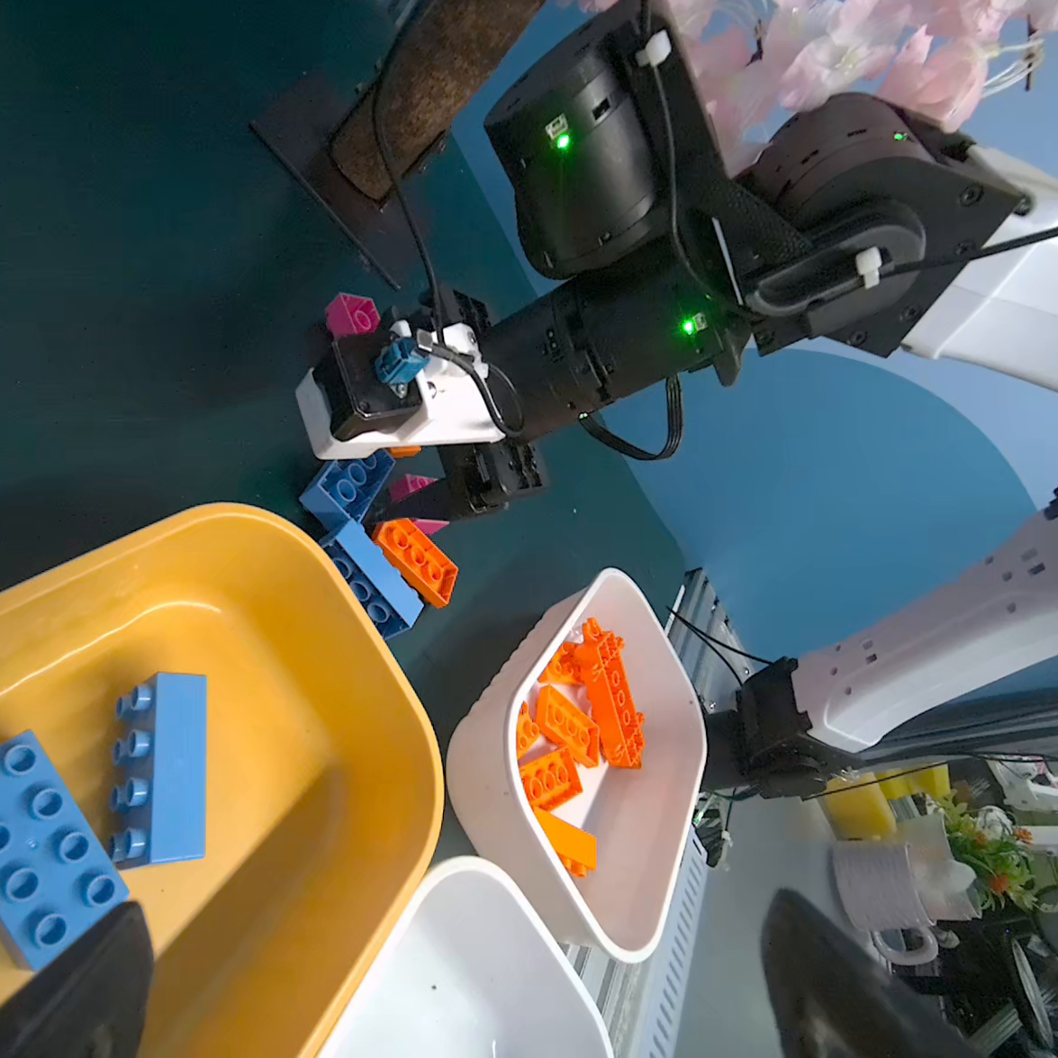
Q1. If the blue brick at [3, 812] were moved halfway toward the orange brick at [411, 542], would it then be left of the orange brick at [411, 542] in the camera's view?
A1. yes

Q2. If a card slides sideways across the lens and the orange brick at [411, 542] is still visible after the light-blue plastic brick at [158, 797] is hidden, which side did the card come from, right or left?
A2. left

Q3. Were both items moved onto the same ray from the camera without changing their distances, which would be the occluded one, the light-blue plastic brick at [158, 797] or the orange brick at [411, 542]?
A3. the orange brick

